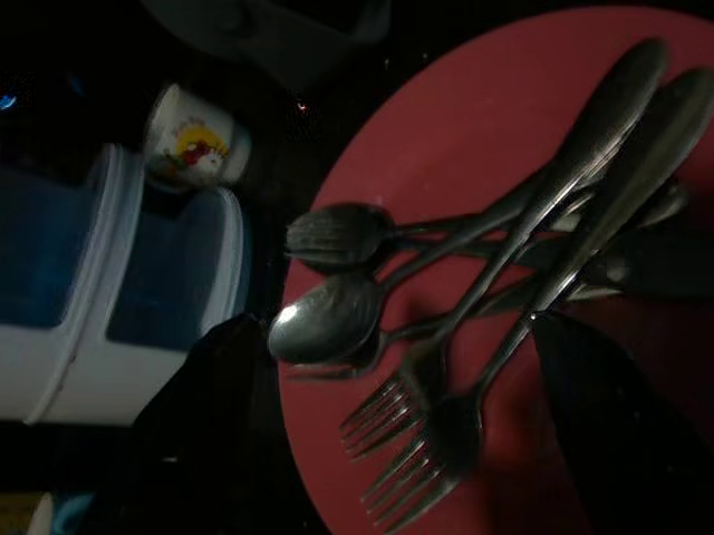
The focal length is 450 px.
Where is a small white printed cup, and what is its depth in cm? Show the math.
Location: (194, 140)
Opposite edges: (147, 120), (244, 169)
Size in the image = sqrt((244 - 147)^2 + (169 - 120)^2) = 109 px
Physical size: about 11.0 cm
Distance from the camera = focal length * physical size / size in the image = 450 * 11.0 / 109 = 45.4 cm
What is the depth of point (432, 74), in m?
0.216
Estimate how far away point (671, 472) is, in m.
0.061
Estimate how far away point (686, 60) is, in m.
0.130
